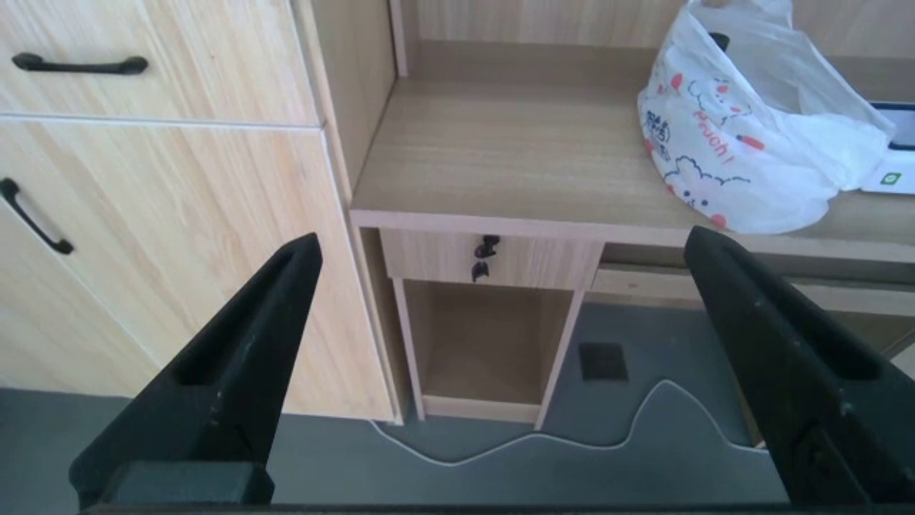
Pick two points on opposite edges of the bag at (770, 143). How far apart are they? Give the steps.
Actual size ≈ 28.1 cm
Edges: (672, 26), (827, 210)
Size in pixels = √((827 - 672)² + (210 - 26)²) = 241 px
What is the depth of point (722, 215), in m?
0.529
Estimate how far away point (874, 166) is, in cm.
49.1
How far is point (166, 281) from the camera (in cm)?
67.0
